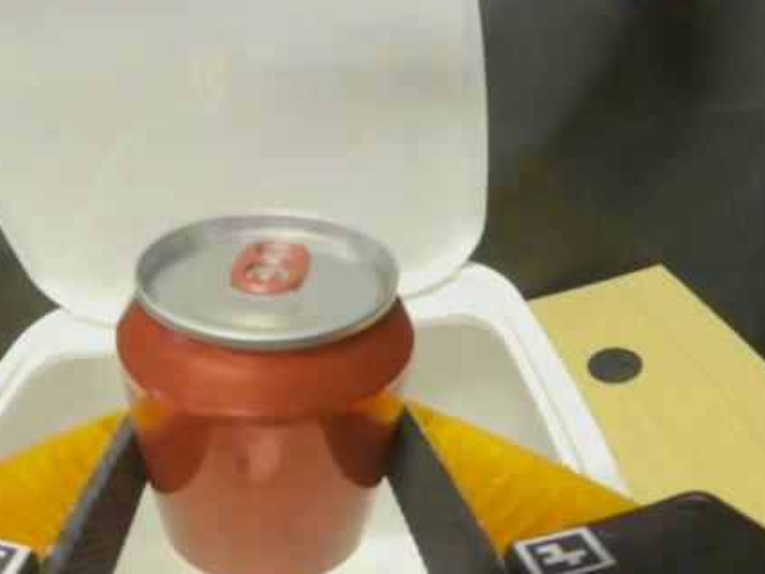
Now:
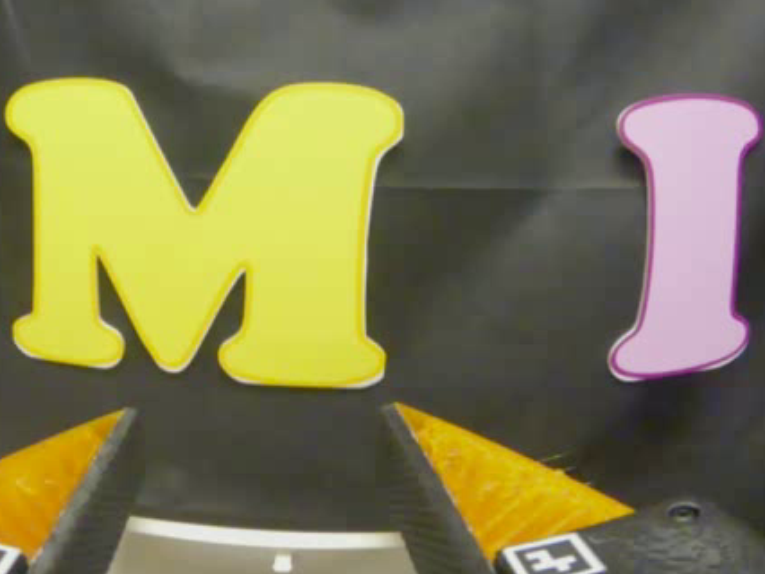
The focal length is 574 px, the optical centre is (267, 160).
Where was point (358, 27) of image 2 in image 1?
out of view
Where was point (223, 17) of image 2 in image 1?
out of view
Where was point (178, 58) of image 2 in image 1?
out of view
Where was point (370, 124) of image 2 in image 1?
out of view
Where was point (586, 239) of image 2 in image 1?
out of view
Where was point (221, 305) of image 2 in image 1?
out of view
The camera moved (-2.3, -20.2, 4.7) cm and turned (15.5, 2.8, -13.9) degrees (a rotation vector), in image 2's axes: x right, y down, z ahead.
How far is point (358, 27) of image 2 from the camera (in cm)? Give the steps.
Match in image 1: out of view, so can't triangulate
Estimated depth ≈ 48.0 cm
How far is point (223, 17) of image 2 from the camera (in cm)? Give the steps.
Match in image 1: out of view, so can't triangulate
Estimated depth ≈ 48.6 cm
